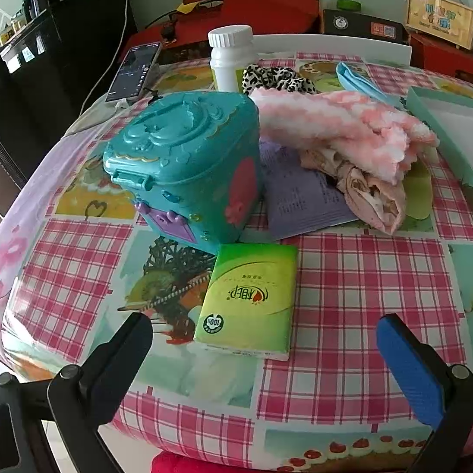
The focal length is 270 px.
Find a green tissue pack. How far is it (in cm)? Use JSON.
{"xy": [249, 301], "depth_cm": 13.4}
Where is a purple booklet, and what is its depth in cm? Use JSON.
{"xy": [303, 198], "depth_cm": 18.3}
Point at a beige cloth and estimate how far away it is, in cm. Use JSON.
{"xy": [367, 193], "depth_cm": 16.1}
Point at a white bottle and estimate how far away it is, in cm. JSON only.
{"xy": [231, 58], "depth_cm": 24.8}
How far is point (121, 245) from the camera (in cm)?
19.7
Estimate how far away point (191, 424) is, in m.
0.12
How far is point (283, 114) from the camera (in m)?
0.17
